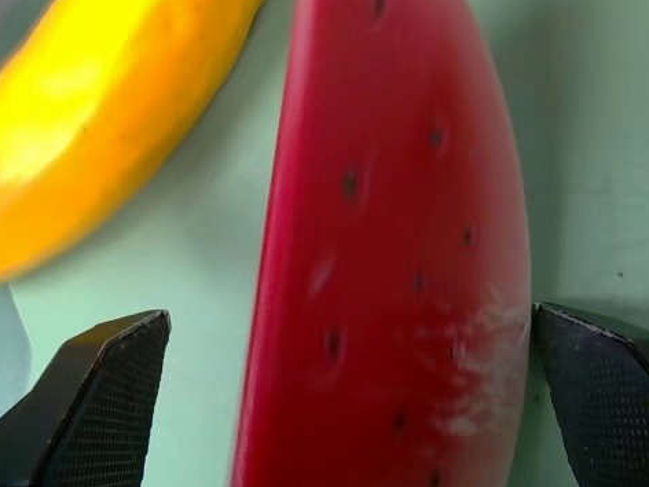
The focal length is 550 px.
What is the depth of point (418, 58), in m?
0.067
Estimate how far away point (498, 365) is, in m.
0.081
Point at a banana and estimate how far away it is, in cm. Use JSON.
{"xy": [125, 61], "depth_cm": 11.0}
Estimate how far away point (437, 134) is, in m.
0.069
